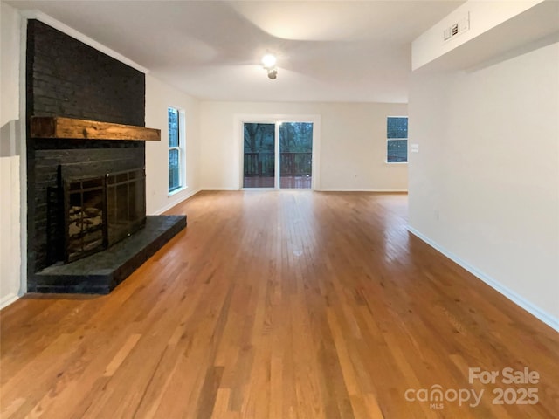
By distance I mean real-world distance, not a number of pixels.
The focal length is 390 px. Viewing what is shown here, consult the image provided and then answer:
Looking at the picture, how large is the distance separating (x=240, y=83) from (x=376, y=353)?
5464 mm

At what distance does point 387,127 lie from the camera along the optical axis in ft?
32.7

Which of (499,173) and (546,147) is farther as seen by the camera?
(499,173)

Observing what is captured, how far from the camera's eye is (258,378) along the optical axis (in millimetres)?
1982

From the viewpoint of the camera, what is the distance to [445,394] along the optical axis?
6.08 ft

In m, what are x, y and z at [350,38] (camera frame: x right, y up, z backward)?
(0.70, 1.69, -3.85)

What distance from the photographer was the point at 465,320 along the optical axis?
105 inches

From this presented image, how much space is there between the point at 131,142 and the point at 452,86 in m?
3.79

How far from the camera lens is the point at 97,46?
13.2ft

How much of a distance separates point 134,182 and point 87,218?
1.21m

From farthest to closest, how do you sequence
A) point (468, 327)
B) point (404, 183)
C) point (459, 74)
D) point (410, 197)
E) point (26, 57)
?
point (404, 183)
point (410, 197)
point (459, 74)
point (26, 57)
point (468, 327)

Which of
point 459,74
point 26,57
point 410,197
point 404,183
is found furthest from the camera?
point 404,183

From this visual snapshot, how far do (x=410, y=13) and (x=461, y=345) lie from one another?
2.50m

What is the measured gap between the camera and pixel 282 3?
294 centimetres

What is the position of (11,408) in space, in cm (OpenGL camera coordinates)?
(-120, -89, -174)

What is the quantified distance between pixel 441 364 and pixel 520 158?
173cm

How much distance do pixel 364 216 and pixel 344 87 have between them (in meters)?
2.44

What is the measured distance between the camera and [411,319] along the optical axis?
2.68 metres

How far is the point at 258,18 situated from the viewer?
327 centimetres

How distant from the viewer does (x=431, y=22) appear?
130 inches

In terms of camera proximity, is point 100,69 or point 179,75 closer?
point 100,69

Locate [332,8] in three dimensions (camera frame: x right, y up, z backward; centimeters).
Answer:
(41, 155, -299)

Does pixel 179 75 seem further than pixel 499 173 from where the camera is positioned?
Yes
